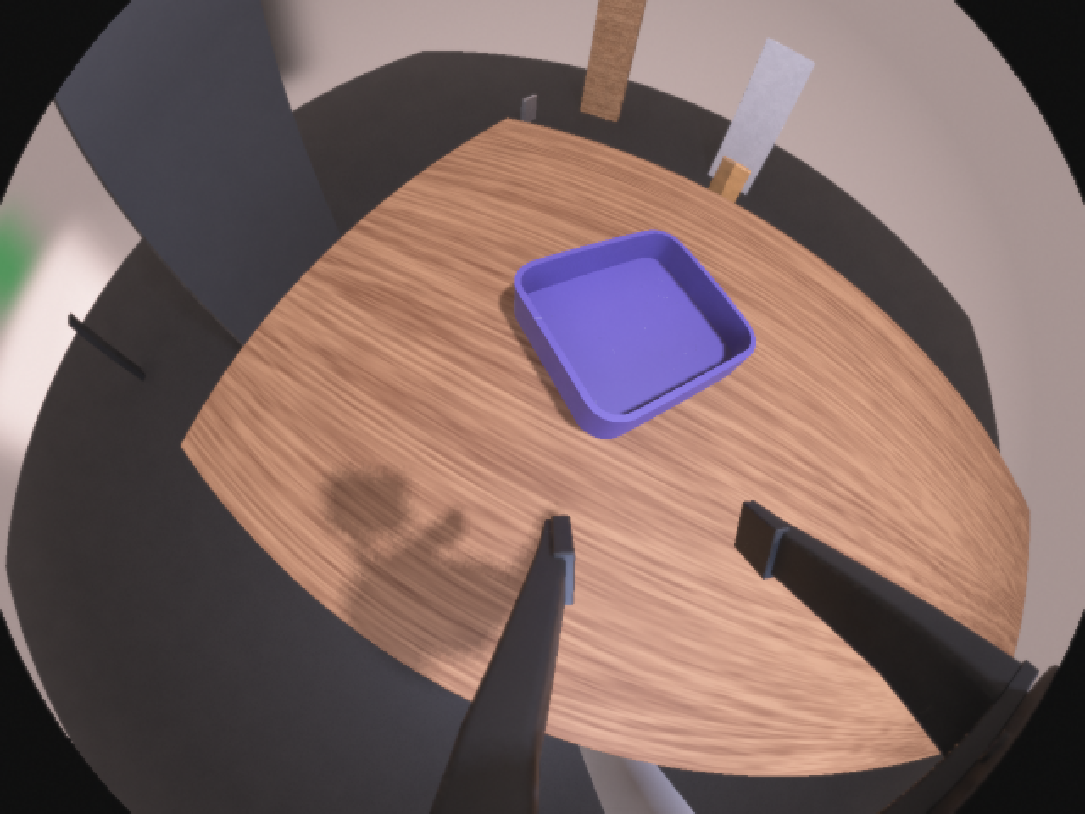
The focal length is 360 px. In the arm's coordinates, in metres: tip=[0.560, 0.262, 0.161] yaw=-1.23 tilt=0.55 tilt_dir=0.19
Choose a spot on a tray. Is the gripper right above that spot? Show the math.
Tray: pixel (629, 328)
Spot straight below the gripper: (579, 541)
Gap right in the picture ≈ 0.058 m
Gap up in the picture ≈ 0.190 m
Picture right, in the arm's axes = (cos(yaw), sin(yaw)) = (cos(-1.23), sin(-1.23)) = (0.334, -0.942)
Picture up, in the arm's axes = (-sin(yaw), cos(yaw)) = (0.942, 0.334)
Move = gap right × picture right + gap up × picture up = 0.058 × (0.334, -0.942) + 0.190 × (0.942, 0.334) = (0.198, 0.009) m
New position = tip + move = (0.560, 0.262) + (0.198, 0.009) = (0.758, 0.271) m
Distance to move = √(0.198² + 0.009²) = 0.198 m
Lined up (within 0.02 m)? 0.198 ≥ 0.02, so no
